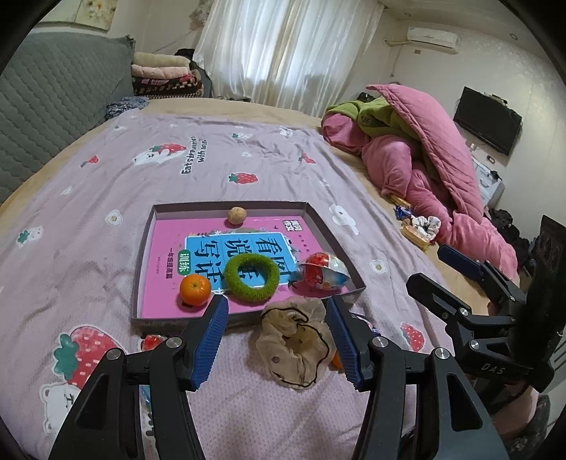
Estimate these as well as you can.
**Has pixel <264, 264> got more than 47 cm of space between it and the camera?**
No

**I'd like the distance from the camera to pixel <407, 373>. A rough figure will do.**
6 cm

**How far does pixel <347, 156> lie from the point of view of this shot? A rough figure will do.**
89 cm

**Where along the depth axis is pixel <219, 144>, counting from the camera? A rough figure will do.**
64 cm

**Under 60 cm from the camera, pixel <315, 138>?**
No

